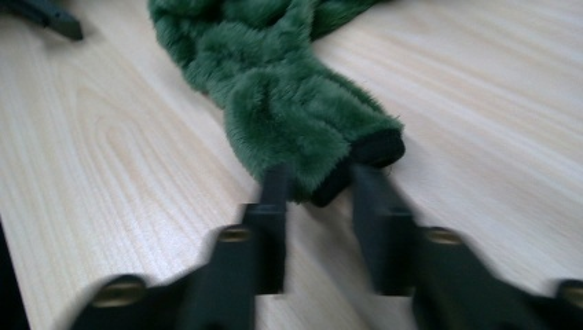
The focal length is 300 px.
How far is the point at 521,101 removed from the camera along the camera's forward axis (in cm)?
13.4

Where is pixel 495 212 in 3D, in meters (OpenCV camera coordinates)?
(0.079, 0.018, 0.114)

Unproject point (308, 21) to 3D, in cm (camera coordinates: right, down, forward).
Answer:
(1.0, -7.9, 16.3)

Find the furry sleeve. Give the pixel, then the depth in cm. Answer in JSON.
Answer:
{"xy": [289, 103], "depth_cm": 12.5}

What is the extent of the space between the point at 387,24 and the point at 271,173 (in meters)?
0.134

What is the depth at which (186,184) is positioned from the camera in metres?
0.147

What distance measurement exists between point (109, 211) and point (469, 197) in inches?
6.50

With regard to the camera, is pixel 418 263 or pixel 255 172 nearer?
pixel 418 263

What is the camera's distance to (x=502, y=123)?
131 mm

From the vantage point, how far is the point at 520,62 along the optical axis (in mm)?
143

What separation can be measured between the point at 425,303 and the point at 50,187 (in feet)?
0.626

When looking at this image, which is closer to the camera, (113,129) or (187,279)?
(187,279)

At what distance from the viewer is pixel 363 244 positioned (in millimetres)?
83

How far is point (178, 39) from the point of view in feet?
0.544

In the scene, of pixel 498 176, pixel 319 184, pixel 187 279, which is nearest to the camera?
pixel 187 279

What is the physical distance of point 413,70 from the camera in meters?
0.154

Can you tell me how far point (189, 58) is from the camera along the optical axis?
0.169 metres

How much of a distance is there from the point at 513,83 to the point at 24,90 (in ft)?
1.001
